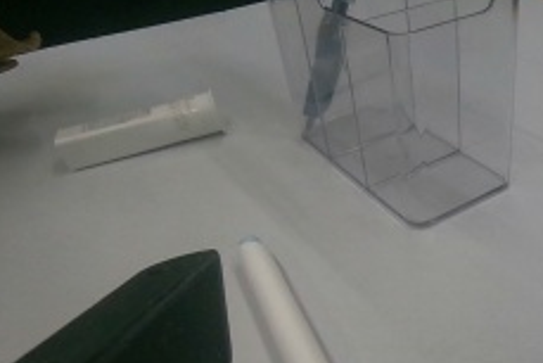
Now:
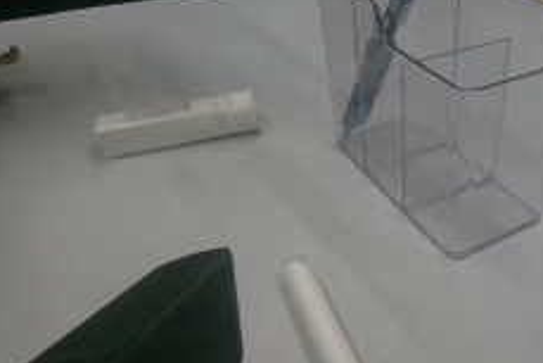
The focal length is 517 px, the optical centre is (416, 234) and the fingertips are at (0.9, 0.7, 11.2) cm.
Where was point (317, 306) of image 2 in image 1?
[270, 282]
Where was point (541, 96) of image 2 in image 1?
[487, 45]
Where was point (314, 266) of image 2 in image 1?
[269, 247]
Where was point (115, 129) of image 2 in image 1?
[74, 139]
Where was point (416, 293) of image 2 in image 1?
[378, 265]
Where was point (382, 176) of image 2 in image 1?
[345, 160]
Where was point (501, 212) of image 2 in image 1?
[466, 179]
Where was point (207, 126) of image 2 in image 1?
[169, 130]
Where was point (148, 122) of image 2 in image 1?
[108, 130]
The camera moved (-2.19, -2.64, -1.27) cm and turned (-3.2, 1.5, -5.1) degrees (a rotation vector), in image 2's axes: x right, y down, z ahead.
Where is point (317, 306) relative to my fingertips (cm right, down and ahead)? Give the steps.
In image 1: (270, 282)
Lens distortion: small
Without the rotation = (270, 282) rotated by (3.2, -1.5, 5.1) degrees = (253, 239)
Disparity in y = 239 - 306 = -67 px
Pixels from centre = 239 - 234 = 5 px
Depth = (focal length · move down - pixels from centre · move ahead) / disparity = (517 · (-2.64) - 5 · (-1.27)) / (-67) = (-1364.88 - (-6.35)) / (-67) = -1358.53 / (-67) = 20.3 cm
Right of the camera = (x - centre x) · depth / focal length = (317 - 416) · 20.3 / 517 = -3.9 cm
Down from the camera = (y - centre y) · depth / focal length = (306 - 234) · 20.3 / 517 = 2.8 cm
From the fingertips = (right, down, depth) - fingertips = (-3.9, 2.8, 20.3) - (0.9, 0.7, 11.2) = (-4.8, 2.1, 9.1) cm
Between the fingers? no
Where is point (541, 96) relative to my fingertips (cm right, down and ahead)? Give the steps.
In image 1: (487, 45)
Lens distortion: small
Without the rotation = (487, 45) rotated by (3.2, -1.5, 5.1) degrees = (493, 19)
Disparity in y = 19 - 96 = -77 px
Pixels from centre = 19 - 234 = -215 px
Depth = (focal length · move down - pixels from centre · move ahead) / disparity = (517 · (-2.64) - (-215) · (-1.27)) / (-77) = (-1364.88 - 273.05) / (-77) = -1637.93 / (-77) = 21.3 cm
Right of the camera = (x - centre x) · depth / focal length = (541 - 416) · 21.3 / 517 = 5.1 cm
Down from the camera = (y - centre y) · depth / focal length = (96 - 234) · 21.3 / 517 = -5.7 cm
From the fingertips = (right, down, depth) - fingertips = (5.1, -5.7, 21.3) - (0.9, 0.7, 11.2) = (4.2, -6.4, 10.1) cm
Between the fingers? no
